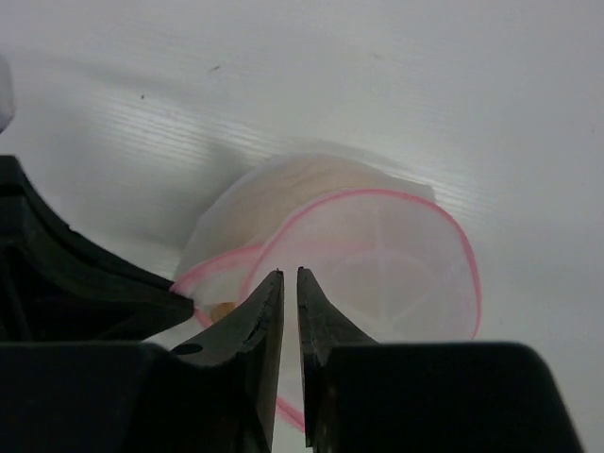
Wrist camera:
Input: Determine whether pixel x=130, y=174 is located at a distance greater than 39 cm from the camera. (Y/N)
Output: N
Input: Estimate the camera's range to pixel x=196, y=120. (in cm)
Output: 27.7 cm
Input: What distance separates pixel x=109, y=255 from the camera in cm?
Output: 19.4 cm
